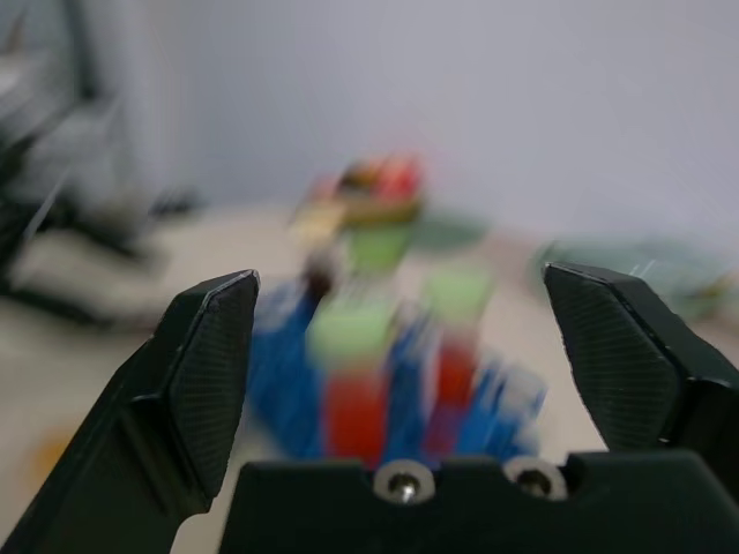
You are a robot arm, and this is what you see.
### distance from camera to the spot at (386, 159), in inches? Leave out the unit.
32.5

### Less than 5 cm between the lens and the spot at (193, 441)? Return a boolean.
False

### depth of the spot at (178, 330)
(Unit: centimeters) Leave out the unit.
7.1

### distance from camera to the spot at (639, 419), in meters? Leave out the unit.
0.070

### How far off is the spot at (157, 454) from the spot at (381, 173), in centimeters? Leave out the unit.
71.8

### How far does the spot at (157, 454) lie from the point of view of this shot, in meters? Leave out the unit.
0.064

